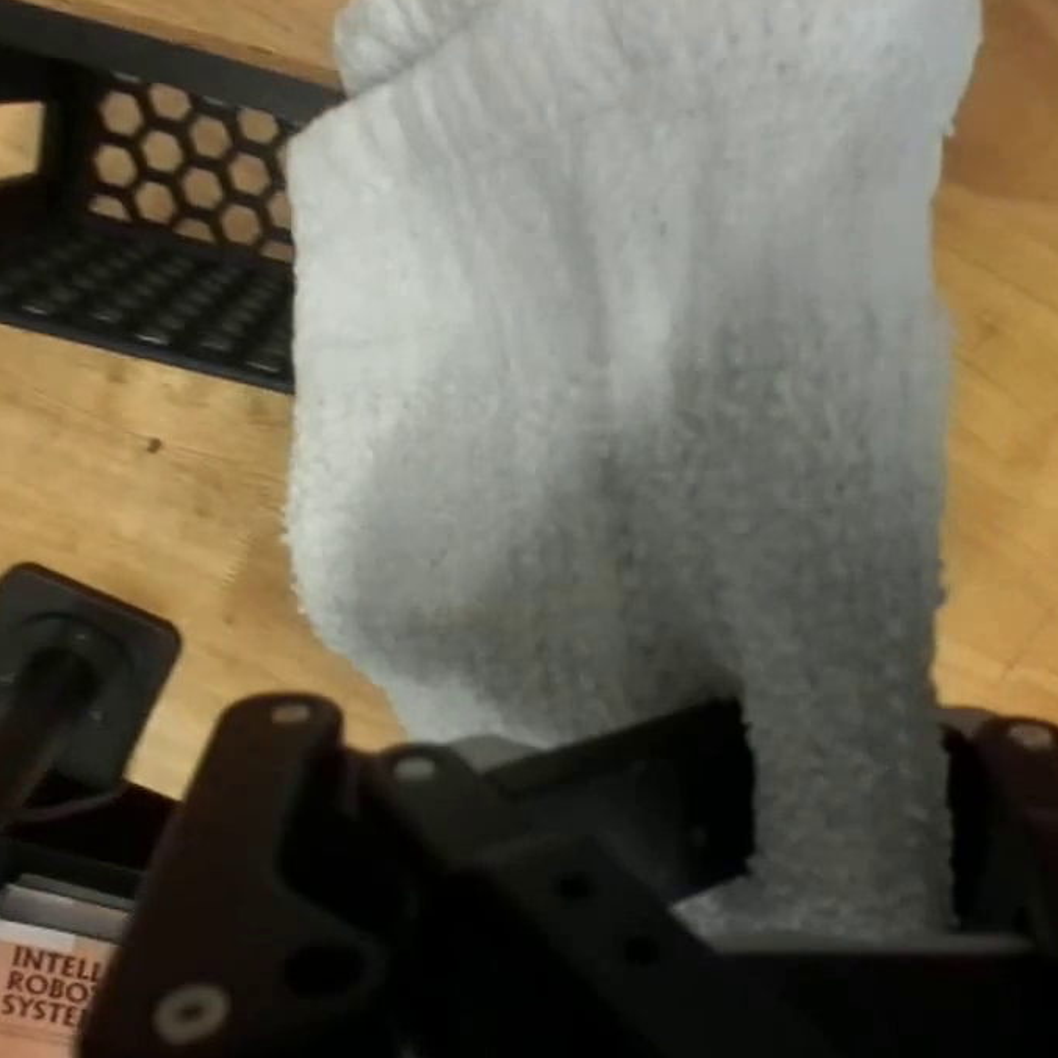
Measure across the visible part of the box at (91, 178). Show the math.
Real size: about 8.2 cm
Opposite edges: (52, 335), (129, 30)
Size in the image = sqrt((129 - 52)^2 + (335 - 30)^2) = 315 px
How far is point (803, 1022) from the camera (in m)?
0.076
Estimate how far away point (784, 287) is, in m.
0.150
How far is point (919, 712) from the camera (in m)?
0.129
